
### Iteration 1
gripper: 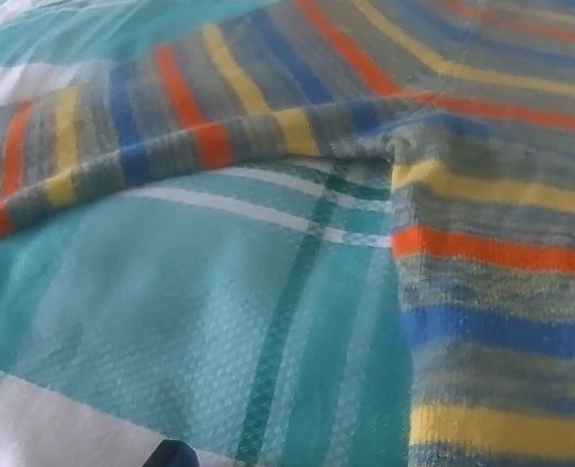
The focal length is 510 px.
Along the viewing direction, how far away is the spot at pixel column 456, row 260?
The spot at pixel column 456, row 260 sits about 0.125 m away.

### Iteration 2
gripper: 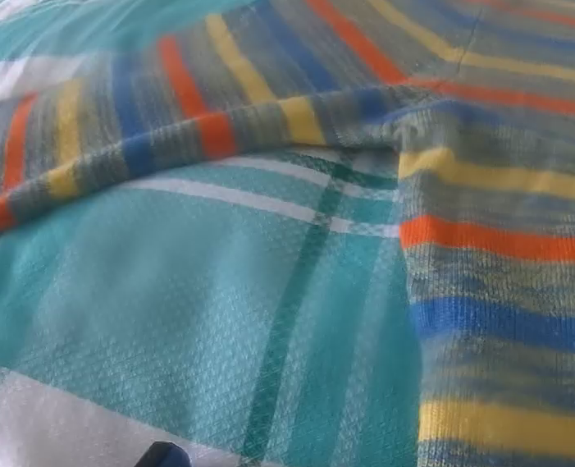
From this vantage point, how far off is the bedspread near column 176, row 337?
Roughly 0.125 m.
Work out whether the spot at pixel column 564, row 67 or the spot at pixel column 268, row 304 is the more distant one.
The more distant is the spot at pixel column 564, row 67.
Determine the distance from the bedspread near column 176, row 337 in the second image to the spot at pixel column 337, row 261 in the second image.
About 0.047 m apart.
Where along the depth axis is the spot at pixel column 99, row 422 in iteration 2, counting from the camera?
The camera is 0.111 m from the spot at pixel column 99, row 422 in iteration 2.

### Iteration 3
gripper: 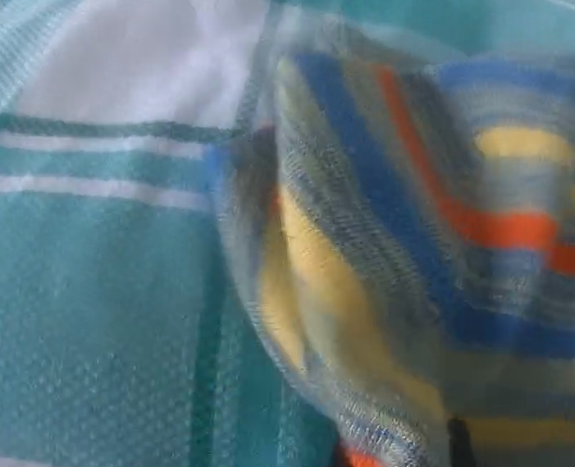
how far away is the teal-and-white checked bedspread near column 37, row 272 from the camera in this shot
Roughly 0.115 m from the viewpoint.
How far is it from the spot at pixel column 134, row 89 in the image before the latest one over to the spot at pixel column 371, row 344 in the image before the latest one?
My estimate is 0.155 m.
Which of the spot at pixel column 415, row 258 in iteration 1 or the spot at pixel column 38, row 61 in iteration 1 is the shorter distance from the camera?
It looks like the spot at pixel column 415, row 258 in iteration 1 is nearer.
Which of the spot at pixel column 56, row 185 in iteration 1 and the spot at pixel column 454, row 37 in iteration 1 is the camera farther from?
The farther one is the spot at pixel column 454, row 37 in iteration 1.
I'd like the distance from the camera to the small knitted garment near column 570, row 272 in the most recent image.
The camera is 0.123 m from the small knitted garment near column 570, row 272 in the most recent image.
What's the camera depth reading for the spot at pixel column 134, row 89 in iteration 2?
0.209 m, roughly.
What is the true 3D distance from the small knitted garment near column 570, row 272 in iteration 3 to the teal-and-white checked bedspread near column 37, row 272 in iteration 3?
Somewhere around 0.140 m.
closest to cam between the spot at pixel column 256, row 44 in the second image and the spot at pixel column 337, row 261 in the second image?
Pretty sure it's the spot at pixel column 337, row 261 in the second image.
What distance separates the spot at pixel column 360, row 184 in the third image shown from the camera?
About 0.110 m.
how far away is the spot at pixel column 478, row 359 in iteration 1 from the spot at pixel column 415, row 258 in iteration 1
Looks like 0.032 m.
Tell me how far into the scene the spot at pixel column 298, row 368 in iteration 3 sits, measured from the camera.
I'd say 0.100 m.
